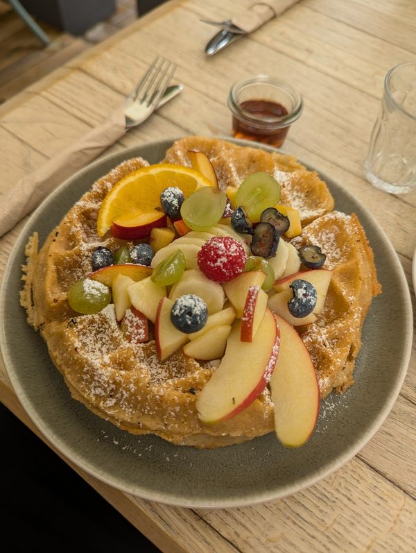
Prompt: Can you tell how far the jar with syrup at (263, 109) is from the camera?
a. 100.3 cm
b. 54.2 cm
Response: b

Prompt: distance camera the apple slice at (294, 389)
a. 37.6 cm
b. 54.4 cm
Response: a

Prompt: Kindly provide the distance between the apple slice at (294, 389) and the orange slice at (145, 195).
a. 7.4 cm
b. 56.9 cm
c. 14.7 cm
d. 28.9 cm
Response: c

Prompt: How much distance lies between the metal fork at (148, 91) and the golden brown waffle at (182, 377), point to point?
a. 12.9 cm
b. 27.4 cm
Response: b

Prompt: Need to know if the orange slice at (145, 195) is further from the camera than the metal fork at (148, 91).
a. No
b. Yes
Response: a

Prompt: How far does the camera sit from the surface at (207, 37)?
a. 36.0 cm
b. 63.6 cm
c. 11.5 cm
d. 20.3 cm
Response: b

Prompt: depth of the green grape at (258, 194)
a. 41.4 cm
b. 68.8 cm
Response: a

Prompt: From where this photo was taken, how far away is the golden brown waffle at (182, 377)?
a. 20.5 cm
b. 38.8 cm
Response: b

